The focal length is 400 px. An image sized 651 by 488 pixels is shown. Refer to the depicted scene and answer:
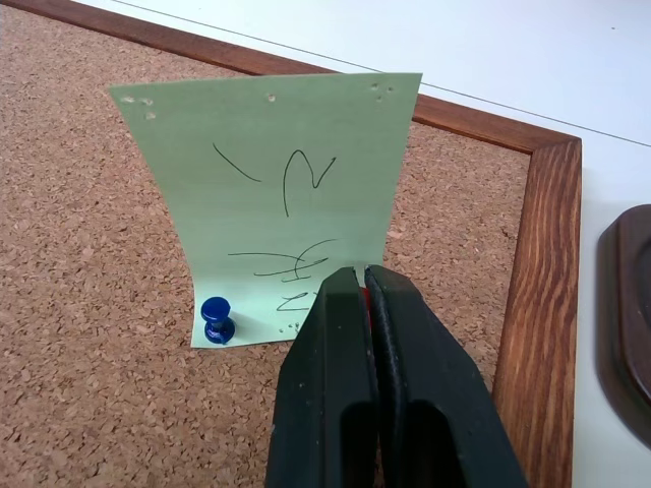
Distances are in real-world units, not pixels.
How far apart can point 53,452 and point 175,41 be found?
18.0cm

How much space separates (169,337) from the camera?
101 millimetres

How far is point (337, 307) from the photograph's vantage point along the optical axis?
0.258 feet

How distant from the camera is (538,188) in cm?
14.1

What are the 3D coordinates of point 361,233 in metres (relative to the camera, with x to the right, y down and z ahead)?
(0.011, -0.002, 0.099)

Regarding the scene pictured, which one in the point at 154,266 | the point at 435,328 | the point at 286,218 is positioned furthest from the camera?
the point at 154,266

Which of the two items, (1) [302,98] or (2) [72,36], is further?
(2) [72,36]

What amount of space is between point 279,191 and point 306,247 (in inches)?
0.73

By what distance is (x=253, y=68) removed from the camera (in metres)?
0.182

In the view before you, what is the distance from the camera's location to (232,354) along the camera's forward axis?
100 mm

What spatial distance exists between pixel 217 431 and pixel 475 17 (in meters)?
0.284

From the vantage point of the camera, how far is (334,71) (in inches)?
7.29

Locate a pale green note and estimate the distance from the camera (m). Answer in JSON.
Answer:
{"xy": [280, 193], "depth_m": 0.089}

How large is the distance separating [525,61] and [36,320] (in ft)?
0.852

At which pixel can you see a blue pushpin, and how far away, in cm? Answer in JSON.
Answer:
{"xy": [215, 320], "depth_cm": 9.4}

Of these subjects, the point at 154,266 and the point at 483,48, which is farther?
the point at 483,48

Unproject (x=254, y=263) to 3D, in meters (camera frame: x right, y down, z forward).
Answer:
(-0.016, 0.005, 0.103)

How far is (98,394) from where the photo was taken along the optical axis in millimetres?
92

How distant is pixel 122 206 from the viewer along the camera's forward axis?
0.127m
